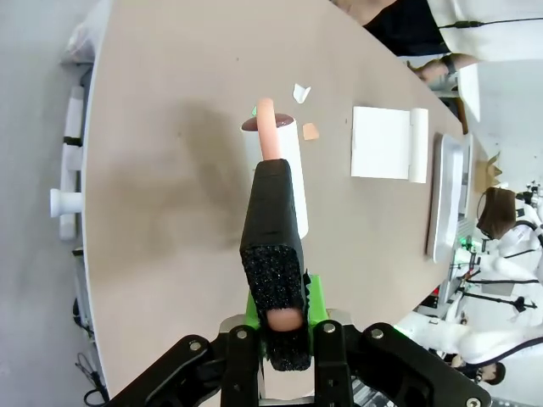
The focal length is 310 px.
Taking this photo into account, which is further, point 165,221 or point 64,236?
point 64,236

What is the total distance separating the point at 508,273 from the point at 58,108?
2647 millimetres

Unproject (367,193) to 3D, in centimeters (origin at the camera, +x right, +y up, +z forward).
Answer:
(14.4, 4.1, 47.9)

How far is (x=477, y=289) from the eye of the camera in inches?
98.12

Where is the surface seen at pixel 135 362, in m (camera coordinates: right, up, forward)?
(-0.129, -0.129, 0.235)

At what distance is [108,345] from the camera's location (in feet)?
0.706

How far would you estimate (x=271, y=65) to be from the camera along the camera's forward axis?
295mm

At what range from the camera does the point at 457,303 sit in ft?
7.325

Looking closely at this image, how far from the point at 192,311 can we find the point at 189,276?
0.117ft

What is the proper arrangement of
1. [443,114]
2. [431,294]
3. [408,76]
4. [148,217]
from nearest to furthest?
[148,217] → [408,76] → [443,114] → [431,294]

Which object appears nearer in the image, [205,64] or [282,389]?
[205,64]

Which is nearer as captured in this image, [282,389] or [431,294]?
[282,389]

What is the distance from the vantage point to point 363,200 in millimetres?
474

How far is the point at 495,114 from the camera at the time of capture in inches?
121.07

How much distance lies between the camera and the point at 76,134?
809 mm

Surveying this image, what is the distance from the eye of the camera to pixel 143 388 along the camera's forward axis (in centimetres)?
7.7

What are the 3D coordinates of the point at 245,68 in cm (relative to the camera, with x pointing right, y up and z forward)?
(-3.2, 14.8, 27.3)

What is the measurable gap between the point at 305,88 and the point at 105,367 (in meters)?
0.358

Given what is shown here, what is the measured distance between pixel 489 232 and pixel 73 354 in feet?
4.871

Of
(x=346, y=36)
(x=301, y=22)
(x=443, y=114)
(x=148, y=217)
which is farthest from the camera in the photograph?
(x=443, y=114)

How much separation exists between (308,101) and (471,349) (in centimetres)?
95.6

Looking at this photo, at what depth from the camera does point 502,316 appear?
273.9cm

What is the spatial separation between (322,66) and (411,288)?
608 mm
